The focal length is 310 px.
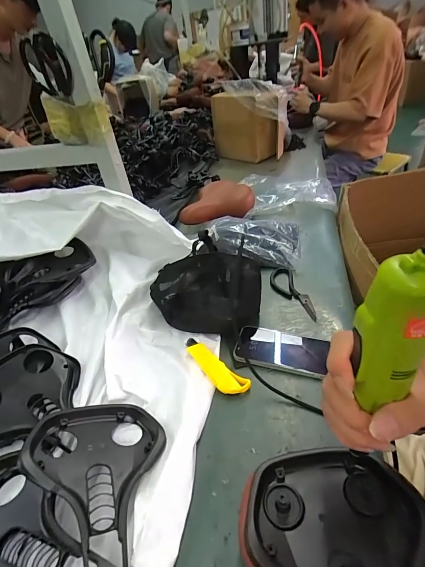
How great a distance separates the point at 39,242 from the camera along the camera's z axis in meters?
0.720

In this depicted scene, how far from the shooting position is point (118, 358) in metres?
0.555

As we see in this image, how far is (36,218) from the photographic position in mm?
766

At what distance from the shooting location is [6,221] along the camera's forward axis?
2.556 feet

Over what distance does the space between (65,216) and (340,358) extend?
71.8cm

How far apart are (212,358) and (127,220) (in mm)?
381

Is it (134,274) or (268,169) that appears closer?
(134,274)

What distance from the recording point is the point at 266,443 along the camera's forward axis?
0.442 metres

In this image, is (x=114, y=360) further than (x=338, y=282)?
No

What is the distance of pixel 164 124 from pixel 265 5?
4.286 ft

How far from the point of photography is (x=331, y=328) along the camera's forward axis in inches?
22.97

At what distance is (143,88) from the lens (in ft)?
7.921

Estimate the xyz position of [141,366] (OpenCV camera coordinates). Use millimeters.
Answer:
(-125, 147, 552)

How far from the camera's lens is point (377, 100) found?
4.355 feet

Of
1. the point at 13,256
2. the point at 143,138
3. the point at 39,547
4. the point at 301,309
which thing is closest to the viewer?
the point at 39,547

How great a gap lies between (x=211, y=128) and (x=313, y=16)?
0.668 metres

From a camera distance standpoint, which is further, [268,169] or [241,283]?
[268,169]

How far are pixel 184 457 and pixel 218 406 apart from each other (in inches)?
3.72

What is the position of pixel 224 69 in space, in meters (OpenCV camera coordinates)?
(0.076, -1.364, 1.990)

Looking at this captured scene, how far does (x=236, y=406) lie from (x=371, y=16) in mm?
1695

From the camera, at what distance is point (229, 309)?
1.866ft

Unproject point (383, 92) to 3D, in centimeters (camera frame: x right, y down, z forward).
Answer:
(75.2, -83.7, 137.3)

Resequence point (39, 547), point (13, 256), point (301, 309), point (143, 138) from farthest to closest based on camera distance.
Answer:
point (143, 138), point (13, 256), point (301, 309), point (39, 547)
